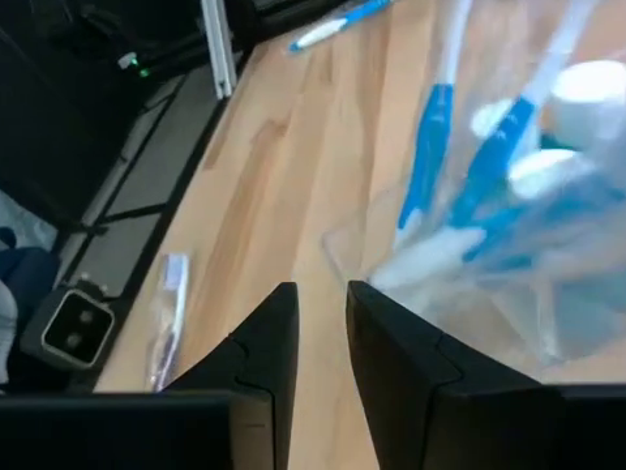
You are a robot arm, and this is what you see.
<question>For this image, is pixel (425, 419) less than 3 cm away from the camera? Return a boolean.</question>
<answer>False</answer>
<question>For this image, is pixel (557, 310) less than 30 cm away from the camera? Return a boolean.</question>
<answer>True</answer>
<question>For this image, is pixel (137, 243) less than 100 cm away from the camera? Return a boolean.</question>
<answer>False</answer>
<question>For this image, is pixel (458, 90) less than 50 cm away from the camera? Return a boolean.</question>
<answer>True</answer>
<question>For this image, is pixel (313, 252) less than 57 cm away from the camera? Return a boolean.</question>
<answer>True</answer>
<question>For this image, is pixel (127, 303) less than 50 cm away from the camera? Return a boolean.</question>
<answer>True</answer>
